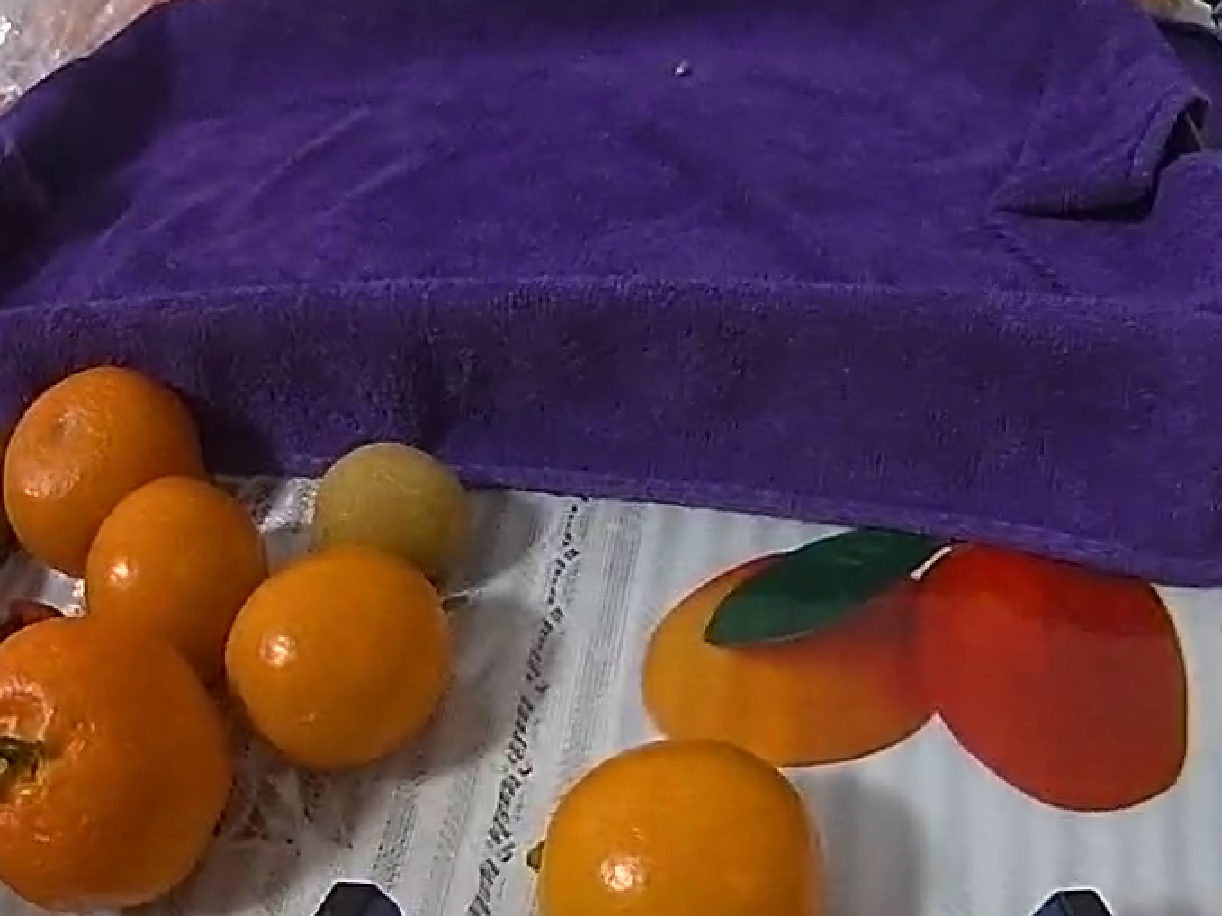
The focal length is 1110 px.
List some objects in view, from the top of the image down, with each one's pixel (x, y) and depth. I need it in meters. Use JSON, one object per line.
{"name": "orange fruit", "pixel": [94, 438], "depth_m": 0.172}
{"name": "brown round fruit", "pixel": [396, 499], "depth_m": 0.170}
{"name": "orange fruit", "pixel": [177, 560], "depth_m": 0.156}
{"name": "orange fruit", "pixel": [341, 657], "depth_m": 0.145}
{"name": "orange fruit", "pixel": [1066, 682], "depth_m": 0.162}
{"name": "orange fruit", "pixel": [846, 690], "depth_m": 0.164}

